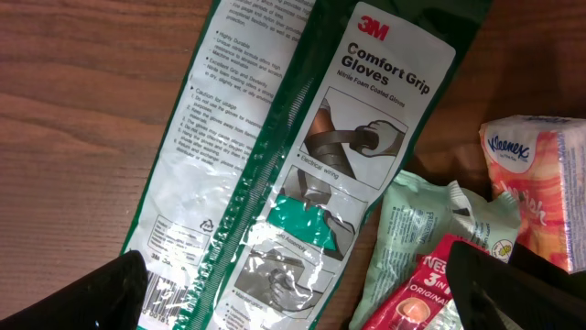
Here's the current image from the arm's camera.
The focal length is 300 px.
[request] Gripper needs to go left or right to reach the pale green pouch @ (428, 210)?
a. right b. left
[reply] a.
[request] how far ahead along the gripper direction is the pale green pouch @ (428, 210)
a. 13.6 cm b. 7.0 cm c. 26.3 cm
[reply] b.
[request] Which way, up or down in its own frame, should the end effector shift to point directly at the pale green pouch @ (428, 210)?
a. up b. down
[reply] b.
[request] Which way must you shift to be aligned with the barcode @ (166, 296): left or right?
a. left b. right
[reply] a.
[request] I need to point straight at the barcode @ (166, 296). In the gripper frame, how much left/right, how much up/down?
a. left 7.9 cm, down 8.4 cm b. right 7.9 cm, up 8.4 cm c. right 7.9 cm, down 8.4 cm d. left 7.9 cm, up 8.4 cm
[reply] a.
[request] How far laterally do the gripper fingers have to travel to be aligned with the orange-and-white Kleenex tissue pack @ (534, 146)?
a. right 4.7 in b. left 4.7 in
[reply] a.
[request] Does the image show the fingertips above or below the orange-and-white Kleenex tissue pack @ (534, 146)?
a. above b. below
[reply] b.
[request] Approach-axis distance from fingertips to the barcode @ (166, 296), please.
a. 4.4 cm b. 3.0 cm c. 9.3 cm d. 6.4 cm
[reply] d.
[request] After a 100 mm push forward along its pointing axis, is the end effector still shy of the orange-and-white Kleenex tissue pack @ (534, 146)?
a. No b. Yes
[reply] a.
